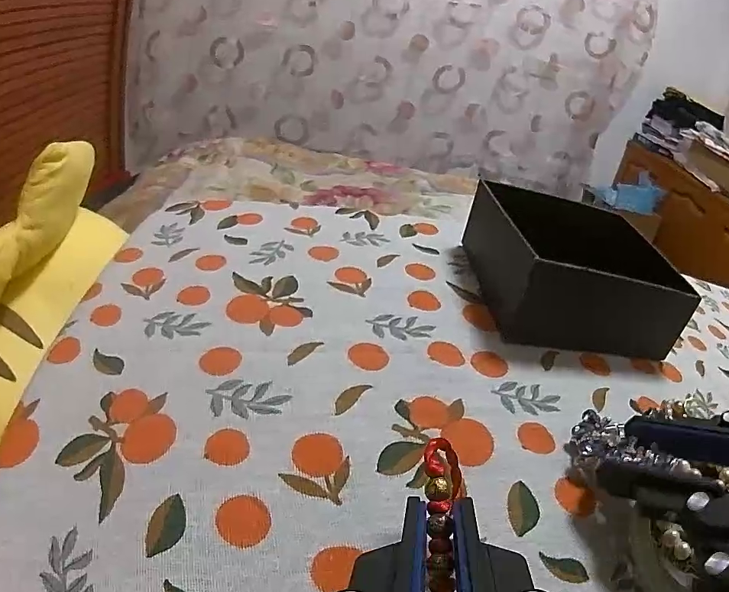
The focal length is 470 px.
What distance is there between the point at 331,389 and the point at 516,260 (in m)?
0.127

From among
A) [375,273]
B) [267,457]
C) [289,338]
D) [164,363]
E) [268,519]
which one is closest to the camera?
[268,519]

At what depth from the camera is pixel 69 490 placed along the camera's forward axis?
0.490 ft

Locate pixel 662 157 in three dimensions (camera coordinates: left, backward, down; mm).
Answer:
(-1336, -1823, -726)

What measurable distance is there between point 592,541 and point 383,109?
208.0 centimetres

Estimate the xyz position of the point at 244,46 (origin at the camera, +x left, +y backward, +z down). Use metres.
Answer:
(0.550, -1.812, -1.105)

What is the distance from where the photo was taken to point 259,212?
372 mm

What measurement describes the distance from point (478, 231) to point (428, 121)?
6.200ft

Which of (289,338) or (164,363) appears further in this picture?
(289,338)

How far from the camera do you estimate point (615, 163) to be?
2130 mm

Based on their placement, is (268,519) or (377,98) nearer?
(268,519)

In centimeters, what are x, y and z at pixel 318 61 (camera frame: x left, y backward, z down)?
(23.3, -187.4, -103.2)

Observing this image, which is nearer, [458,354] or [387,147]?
[458,354]

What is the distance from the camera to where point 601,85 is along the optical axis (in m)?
1.883

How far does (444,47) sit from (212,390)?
2051 mm

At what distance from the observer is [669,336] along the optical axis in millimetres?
263

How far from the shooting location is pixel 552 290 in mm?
240

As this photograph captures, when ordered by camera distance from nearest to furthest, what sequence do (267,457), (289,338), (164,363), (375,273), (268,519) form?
1. (268,519)
2. (267,457)
3. (164,363)
4. (289,338)
5. (375,273)

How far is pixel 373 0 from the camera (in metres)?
1.740

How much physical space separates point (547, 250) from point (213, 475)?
11.95 inches

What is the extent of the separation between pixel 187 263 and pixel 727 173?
1.937m

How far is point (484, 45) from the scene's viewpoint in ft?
6.060

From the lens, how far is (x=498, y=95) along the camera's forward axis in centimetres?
196.9
